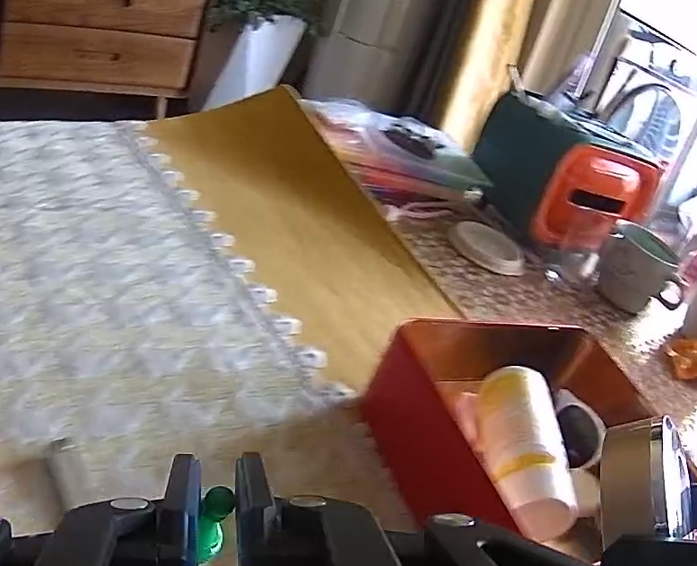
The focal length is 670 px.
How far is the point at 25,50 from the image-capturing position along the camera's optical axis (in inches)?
55.62

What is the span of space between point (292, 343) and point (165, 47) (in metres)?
1.366

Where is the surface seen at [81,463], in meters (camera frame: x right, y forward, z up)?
(-0.129, 0.301, -0.089)

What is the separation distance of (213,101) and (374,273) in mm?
1323

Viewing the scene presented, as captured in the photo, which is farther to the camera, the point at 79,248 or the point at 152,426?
the point at 79,248

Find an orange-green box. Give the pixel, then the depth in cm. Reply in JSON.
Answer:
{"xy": [591, 192], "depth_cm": 69.4}

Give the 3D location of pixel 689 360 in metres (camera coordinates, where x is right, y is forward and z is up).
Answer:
(0.357, 0.629, -0.074)

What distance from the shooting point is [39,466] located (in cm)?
28.9

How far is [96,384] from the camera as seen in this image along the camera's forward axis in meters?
0.348

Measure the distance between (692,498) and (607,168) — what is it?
51.6cm

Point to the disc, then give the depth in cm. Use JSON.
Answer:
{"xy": [639, 479], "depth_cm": 19.8}

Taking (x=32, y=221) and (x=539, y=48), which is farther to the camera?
(x=539, y=48)

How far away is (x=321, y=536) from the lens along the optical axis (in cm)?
9.2

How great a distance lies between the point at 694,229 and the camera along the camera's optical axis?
102.79 inches

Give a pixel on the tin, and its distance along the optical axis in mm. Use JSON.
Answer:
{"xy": [429, 395], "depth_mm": 351}

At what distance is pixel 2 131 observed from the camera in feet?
1.799

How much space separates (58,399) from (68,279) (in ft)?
0.362

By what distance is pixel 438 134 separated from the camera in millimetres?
781

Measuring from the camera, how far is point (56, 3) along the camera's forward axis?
1388mm

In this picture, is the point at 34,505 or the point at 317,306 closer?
the point at 34,505
